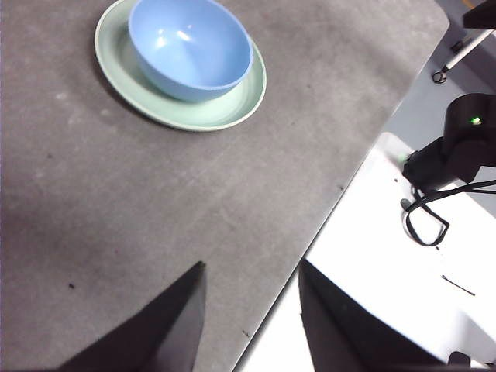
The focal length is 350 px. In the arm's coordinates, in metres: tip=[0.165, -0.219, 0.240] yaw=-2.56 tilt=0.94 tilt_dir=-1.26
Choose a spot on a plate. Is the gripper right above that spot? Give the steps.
Plate: at (232, 108)
Where the gripper would land: (169, 346)
Error right in the image: about 0.044 m
Error up in the image: about 0.267 m
Image right, in the arm's axes = (cos(yaw), sin(yaw)) = (cos(-2.56), sin(-2.56)) = (-0.836, -0.549)
Image up, in the arm's axes = (-sin(yaw), cos(yaw)) = (0.549, -0.836)
Move = error right * image right + error up * image up = 0.044 * (-0.836, -0.549) + 0.267 * (0.549, -0.836) = (0.110, -0.247) m
Goal = tip + move = (0.165, -0.219) + (0.110, -0.247) = (0.275, -0.466) m
Distance to move = sqrt(0.110^2 + (-0.247)^2) = 0.270 m
Lined up (within 0.02 m)? 0.270 >= 0.02, so no
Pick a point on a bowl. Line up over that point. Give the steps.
Bowl: at (190, 46)
Where the gripper would land: (169, 346)
Error right in the image: about -0.017 m, after correcting for the viewing angle (in raw pixels, the point is right of the landing spot)
Error up in the image: about 0.339 m
Image right, in the arm's axes = (cos(yaw), sin(yaw)) = (cos(-2.56), sin(-2.56)) = (-0.836, -0.549)
Image up, in the arm's axes = (-sin(yaw), cos(yaw)) = (0.549, -0.836)
Move = error right * image right + error up * image up = -0.017 * (-0.836, -0.549) + 0.339 * (0.549, -0.836) = (0.200, -0.274) m
Goal = tip + move = (0.165, -0.219) + (0.200, -0.274) = (0.365, -0.493) m
Distance to move = sqrt(0.200^2 + (-0.274)^2) = 0.339 m
Lined up before the move (within 0.02 m)? 0.339 >= 0.02, so no
